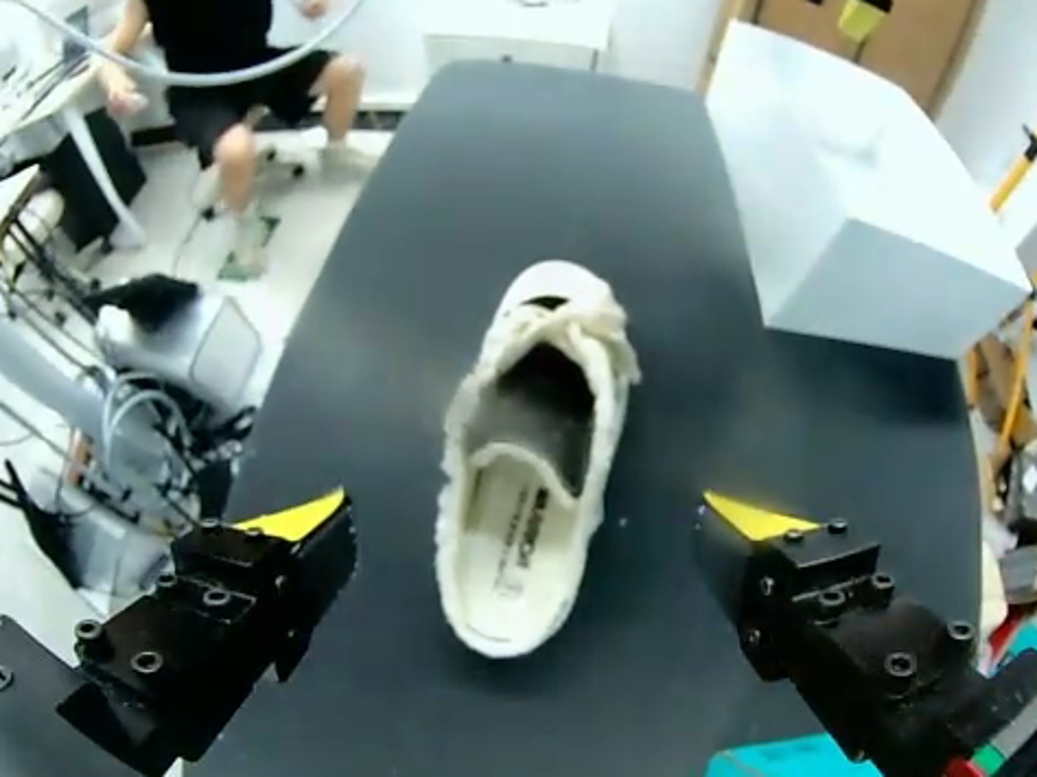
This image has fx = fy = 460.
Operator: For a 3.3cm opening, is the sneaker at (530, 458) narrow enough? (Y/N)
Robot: N.
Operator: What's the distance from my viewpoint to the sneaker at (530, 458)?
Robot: About 22.3cm.
